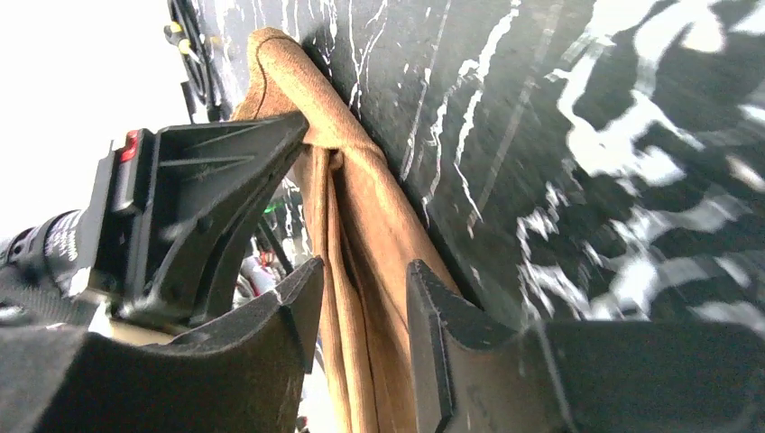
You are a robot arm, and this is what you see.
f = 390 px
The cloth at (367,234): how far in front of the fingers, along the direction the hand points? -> roughly 38 mm
